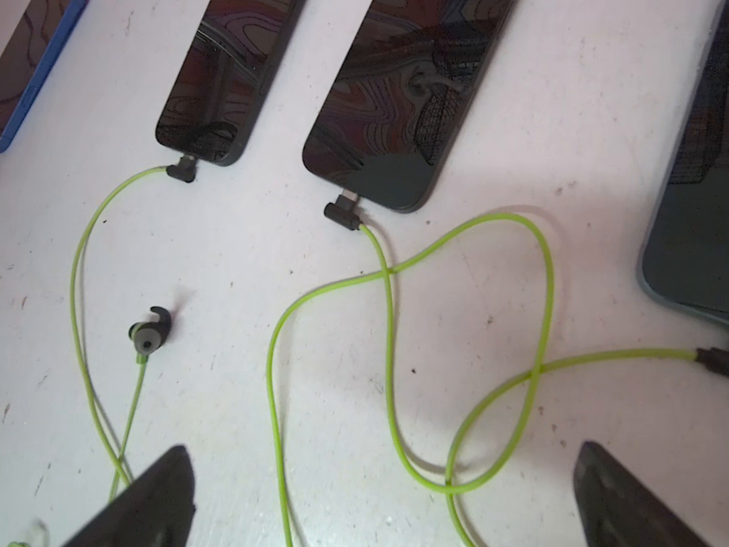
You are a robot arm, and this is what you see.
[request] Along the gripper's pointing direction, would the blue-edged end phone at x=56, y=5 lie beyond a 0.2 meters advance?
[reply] Yes
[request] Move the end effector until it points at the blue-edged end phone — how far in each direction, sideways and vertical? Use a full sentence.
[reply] Centering the claw on the blue-edged end phone means moving it 0.281 meters to the left and 0.088 meters up.
